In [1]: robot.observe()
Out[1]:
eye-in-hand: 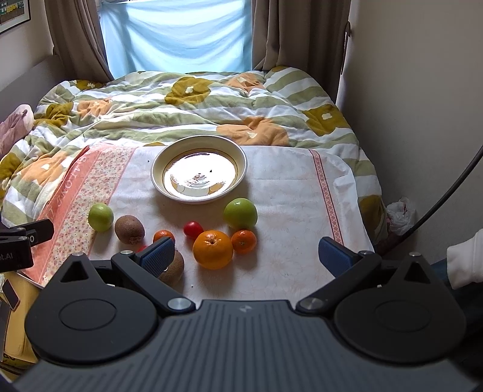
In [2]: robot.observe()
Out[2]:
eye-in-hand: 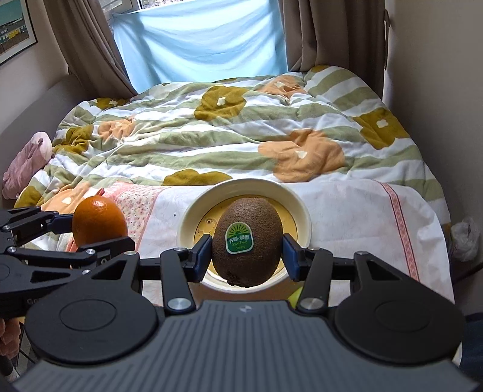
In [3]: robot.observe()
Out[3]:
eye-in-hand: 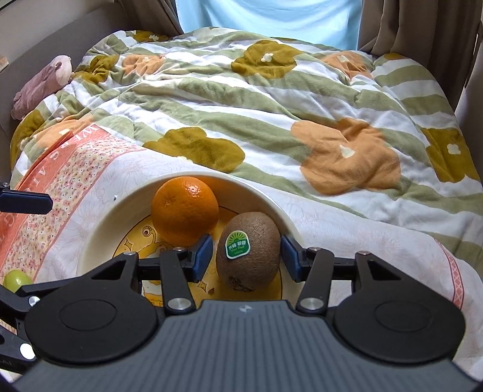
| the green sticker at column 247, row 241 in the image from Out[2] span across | 1.6 cm. |
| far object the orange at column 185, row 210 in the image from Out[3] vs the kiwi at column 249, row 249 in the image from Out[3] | The orange. |
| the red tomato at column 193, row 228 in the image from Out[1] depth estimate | 36.4 cm. |
